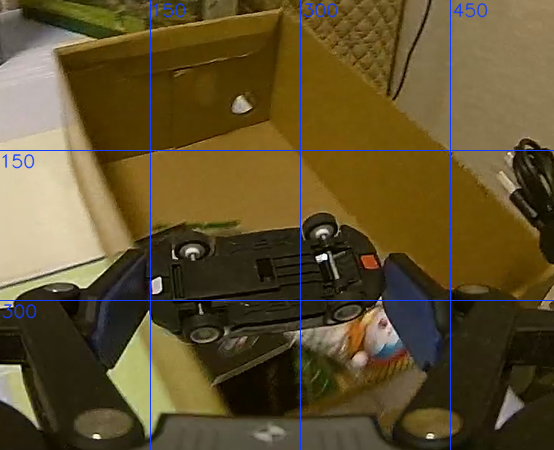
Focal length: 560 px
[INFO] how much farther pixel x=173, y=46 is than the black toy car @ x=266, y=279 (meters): 0.294
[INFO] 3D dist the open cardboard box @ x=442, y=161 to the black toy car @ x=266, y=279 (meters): 0.249
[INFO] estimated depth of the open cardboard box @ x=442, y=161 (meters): 0.361
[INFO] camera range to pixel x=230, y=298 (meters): 0.143
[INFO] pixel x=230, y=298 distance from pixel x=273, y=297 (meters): 0.011
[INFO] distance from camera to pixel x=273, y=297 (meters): 0.145
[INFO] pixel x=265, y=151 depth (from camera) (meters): 0.533
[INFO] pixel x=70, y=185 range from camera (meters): 0.475
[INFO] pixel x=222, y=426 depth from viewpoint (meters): 0.065
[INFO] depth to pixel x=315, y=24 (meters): 0.873
